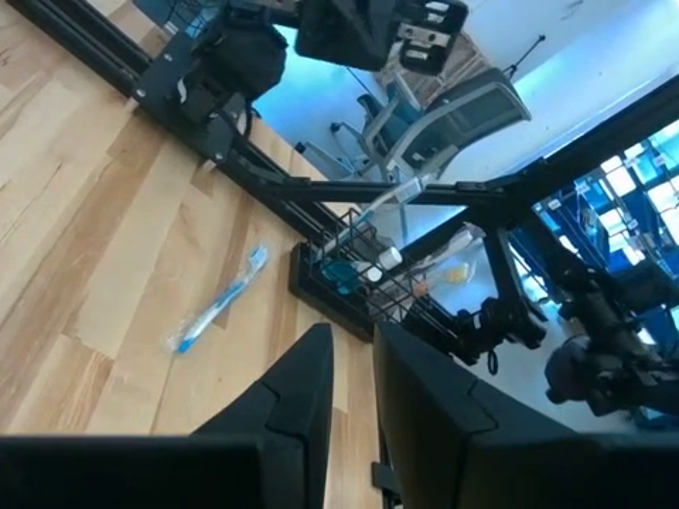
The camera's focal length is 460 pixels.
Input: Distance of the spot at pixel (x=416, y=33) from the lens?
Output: Close to 36.0 cm.
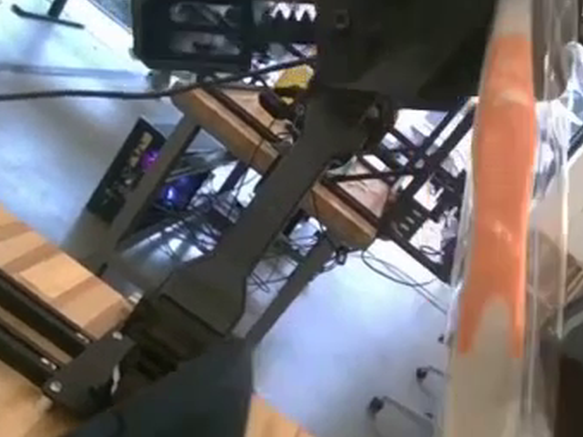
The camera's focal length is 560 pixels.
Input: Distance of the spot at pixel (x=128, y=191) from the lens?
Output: Close to 238.9 cm.
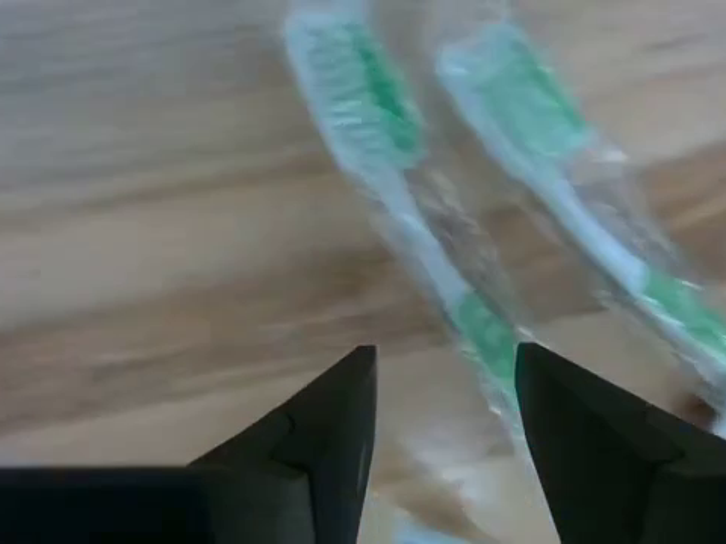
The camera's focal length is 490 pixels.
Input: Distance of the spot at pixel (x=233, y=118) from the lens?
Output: Close to 9.8 cm.
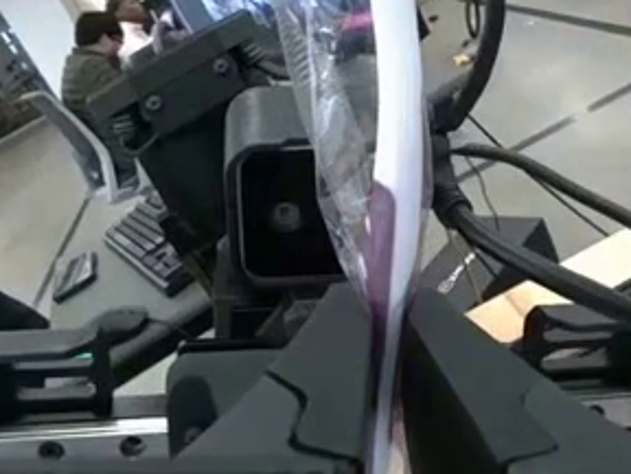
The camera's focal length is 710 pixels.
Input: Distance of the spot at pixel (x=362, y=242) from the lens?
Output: Close to 10.3 cm.
